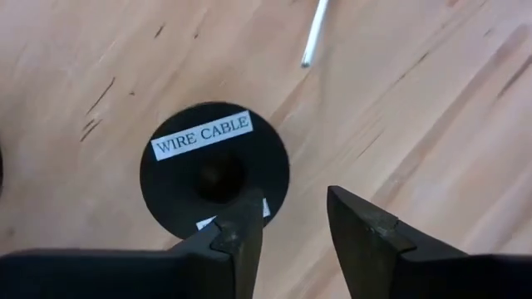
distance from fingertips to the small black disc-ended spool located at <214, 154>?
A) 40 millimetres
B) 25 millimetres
A
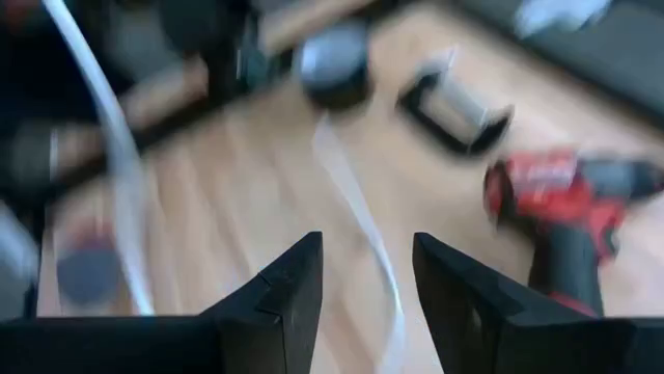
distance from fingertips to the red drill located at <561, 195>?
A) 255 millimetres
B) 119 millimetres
A
